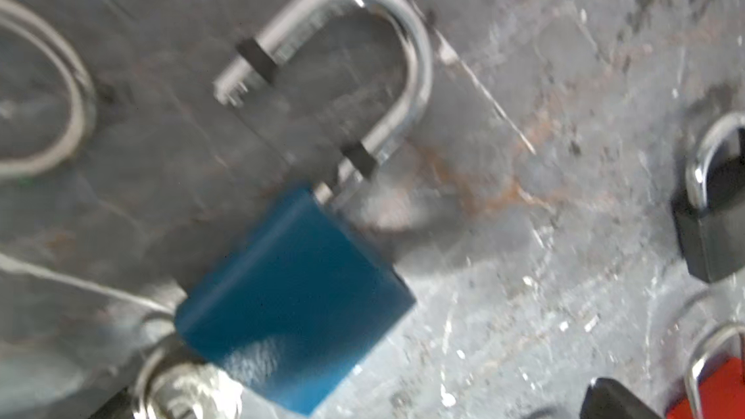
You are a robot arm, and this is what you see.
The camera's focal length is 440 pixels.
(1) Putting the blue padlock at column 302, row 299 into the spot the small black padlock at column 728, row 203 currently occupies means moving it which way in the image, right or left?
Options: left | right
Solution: right
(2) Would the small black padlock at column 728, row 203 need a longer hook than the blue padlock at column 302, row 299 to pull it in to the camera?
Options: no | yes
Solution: yes
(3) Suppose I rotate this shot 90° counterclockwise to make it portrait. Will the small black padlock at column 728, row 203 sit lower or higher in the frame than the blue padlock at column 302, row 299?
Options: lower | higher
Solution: higher
